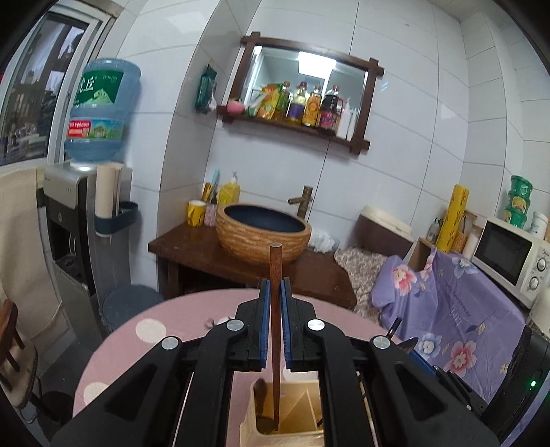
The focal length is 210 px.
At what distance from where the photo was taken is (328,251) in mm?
1017

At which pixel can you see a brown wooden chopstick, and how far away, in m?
(275,272), 0.115 m

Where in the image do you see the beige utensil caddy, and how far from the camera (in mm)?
[254, 406], 155 mm

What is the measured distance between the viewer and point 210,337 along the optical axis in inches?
2.74

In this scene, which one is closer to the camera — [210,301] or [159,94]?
[210,301]

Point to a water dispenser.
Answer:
(69, 213)

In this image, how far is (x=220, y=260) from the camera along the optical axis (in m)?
0.71

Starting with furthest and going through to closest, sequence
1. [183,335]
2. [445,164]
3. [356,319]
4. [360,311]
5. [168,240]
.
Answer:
[445,164]
[168,240]
[360,311]
[356,319]
[183,335]

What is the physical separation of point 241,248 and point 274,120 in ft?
1.94

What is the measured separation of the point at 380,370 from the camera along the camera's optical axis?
51mm

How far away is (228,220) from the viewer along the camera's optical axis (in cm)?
69.7

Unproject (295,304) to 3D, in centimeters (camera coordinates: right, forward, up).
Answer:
(0.9, 9.4, -3.4)

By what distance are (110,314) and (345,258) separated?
3.388 feet

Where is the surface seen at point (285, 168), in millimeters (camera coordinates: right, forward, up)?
(49, 1017, 309)

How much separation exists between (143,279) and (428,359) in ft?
4.31

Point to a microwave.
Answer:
[512, 254]

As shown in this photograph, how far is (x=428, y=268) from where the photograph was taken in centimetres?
84.2

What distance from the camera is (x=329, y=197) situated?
104.1 centimetres

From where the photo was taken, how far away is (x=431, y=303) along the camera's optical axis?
0.66 m

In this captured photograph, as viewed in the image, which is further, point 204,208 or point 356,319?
point 204,208

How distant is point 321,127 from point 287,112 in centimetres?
17.3
